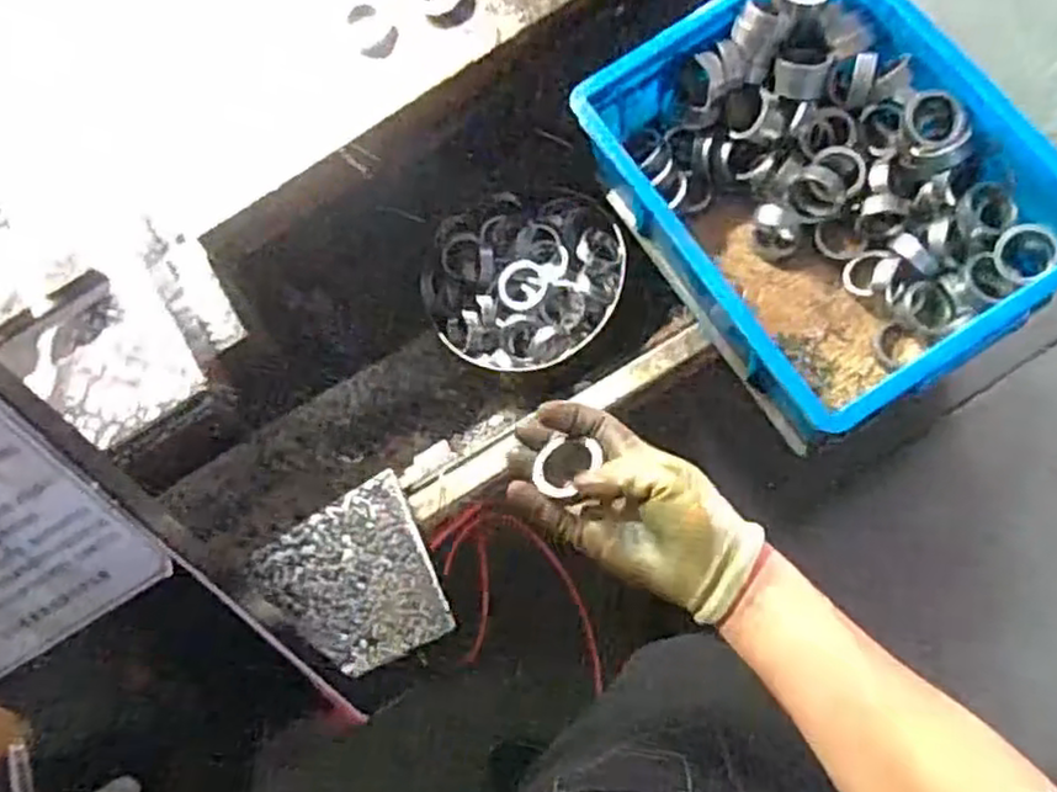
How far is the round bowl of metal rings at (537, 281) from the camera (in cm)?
80.7
